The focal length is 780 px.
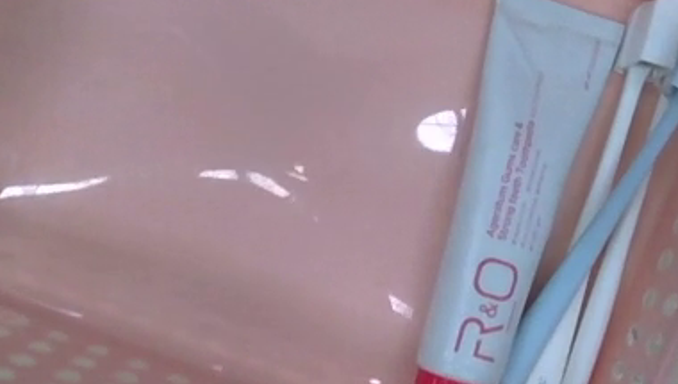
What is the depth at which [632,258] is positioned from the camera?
296mm

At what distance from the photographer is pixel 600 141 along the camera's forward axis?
0.969 feet

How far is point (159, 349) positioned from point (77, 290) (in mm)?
38

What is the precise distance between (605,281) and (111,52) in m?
0.202

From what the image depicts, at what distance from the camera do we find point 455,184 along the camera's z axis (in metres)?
0.295

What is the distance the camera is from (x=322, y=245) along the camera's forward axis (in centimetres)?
29.5

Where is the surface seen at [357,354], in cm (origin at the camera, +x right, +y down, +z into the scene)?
(0.7, 6.3, 29.5)

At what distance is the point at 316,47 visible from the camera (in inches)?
11.60

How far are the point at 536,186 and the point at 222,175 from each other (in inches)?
4.53

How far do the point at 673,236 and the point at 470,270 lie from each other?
7.8 cm

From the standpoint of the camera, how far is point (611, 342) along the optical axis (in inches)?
11.33

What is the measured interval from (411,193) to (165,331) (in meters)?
0.108

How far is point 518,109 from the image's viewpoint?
0.918 ft

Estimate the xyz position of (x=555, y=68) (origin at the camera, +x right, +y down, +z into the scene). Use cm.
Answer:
(7.9, -4.4, 28.7)

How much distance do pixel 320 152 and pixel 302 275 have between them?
4.7 cm

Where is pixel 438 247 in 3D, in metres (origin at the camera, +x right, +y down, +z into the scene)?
(0.038, 0.021, 0.295)

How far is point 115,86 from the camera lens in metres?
0.294

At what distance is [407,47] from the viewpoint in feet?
0.968
